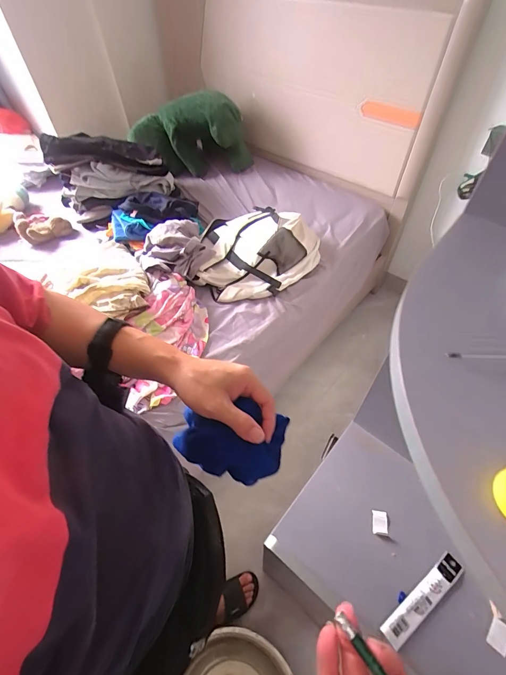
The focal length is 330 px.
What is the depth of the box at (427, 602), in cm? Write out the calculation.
Opposite edges: (456, 559), (387, 641)
Real size ≈ 15.9 cm
Size in the image = √((456 − 387)² + (641 − 559)²) = 107 px
Distance = focal length × real size / size in the image = 330 × 15.9 / 107 = 49.0 cm
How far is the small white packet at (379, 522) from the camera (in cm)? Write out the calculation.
Opposite edges: (380, 510), (380, 536)
Real size ≈ 4.2 cm
Size in the image = 536 − 510 = 26 px
Distance = focal length × real size / size in the image = 330 × 4.2 / 26 = 53.3 cm
